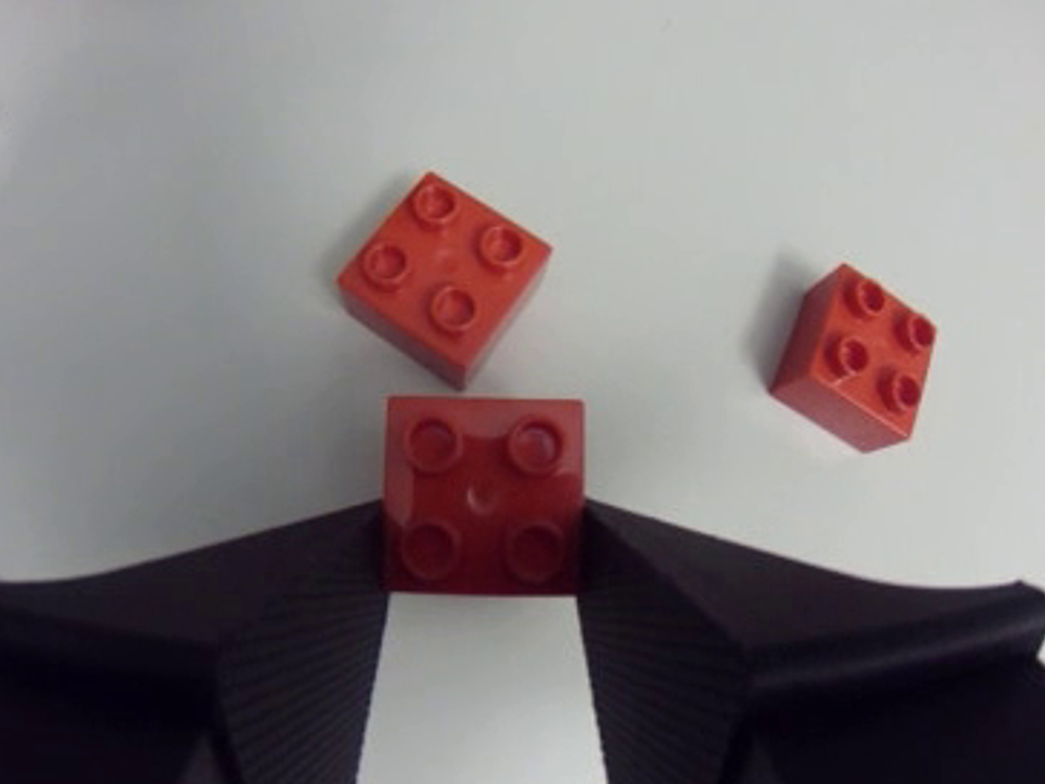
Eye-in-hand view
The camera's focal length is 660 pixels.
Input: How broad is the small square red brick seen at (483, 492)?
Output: 0.032 m
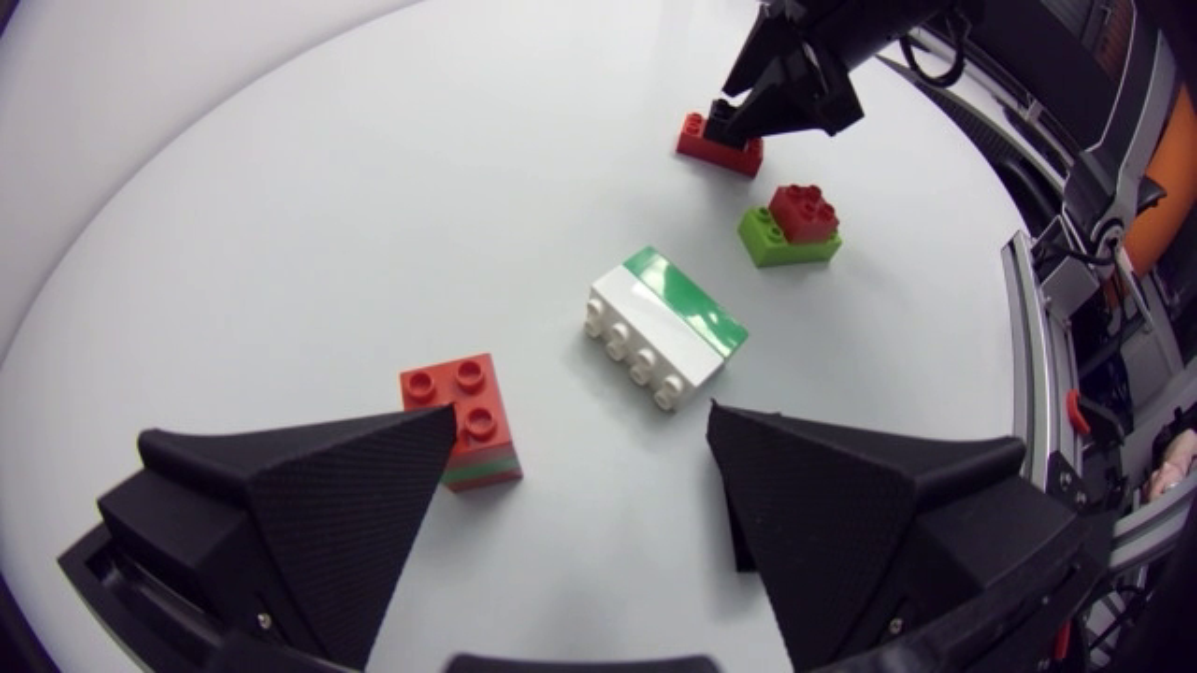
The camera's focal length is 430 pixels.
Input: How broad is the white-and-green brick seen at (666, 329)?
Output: 0.063 m
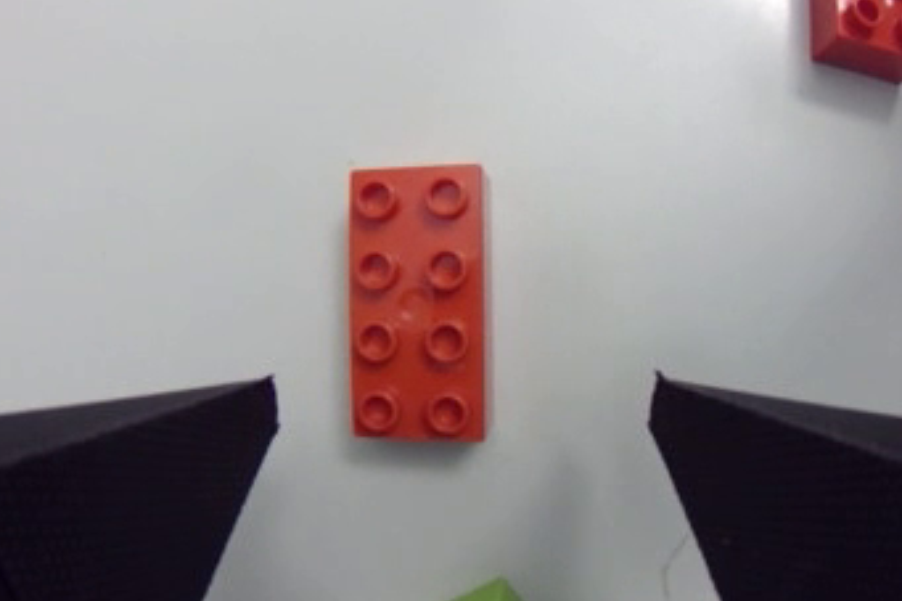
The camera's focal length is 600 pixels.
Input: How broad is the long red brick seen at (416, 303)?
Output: 0.031 m
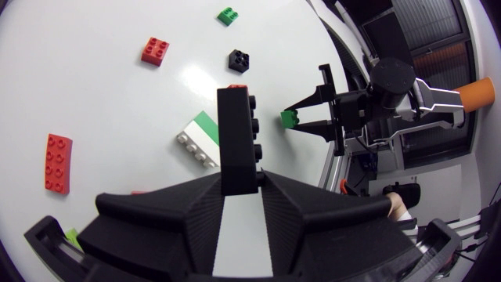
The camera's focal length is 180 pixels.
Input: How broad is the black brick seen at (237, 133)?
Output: 0.023 m
